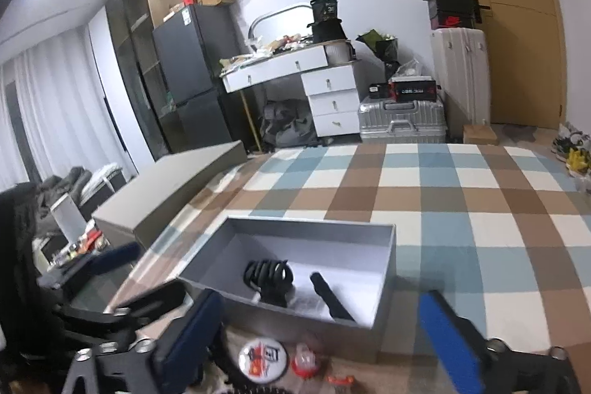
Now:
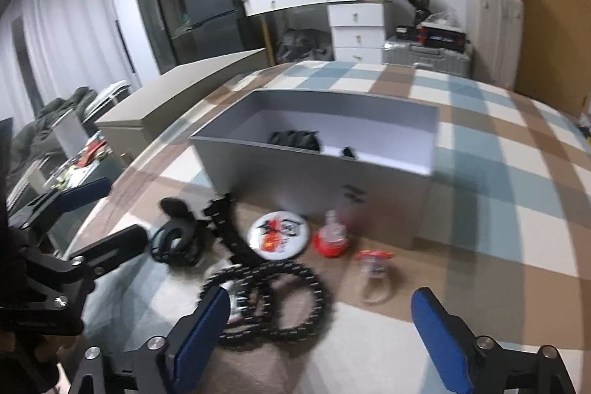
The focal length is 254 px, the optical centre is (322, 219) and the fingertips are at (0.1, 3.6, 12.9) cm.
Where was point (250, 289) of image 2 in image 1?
out of view
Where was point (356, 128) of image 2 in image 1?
[322, 250]
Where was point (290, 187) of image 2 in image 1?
[268, 322]
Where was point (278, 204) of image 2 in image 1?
[259, 332]
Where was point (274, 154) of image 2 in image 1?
[250, 307]
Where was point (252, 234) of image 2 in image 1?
[241, 360]
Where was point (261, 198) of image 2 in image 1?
[244, 325]
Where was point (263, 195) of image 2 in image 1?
[246, 323]
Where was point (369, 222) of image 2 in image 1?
[336, 346]
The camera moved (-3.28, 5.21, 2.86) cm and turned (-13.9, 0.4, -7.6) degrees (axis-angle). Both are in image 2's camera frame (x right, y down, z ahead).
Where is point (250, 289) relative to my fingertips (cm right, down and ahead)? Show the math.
In image 1: out of view, so can't triangulate
Depth by eye: about 14.4 cm
Right of the camera: about -4.3 cm
Down from the camera: about 4.2 cm
Offset = (right, down, depth) - fingertips = (-4.3, 4.2, 14.4) - (0.1, 3.6, 12.9) = (-4.4, 0.6, 1.5) cm
Between the fingers? maybe
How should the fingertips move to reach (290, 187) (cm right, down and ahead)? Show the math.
In image 1: (268, 322)
Lens distortion: too large to triangulate
Depth by eye: about 17.1 cm
Right of the camera = (x - centre x) * depth / focal length = (290 - 322) * 17.1 / 254 = -2.2 cm
Down from the camera = (y - centre y) * depth / focal length = (187 - 219) * 17.1 / 254 = -2.2 cm
Offset = (right, down, depth) - fingertips = (-2.2, -2.2, 17.1) - (0.1, 3.6, 12.9) = (-2.3, -5.8, 4.2) cm
Between the fingers? no
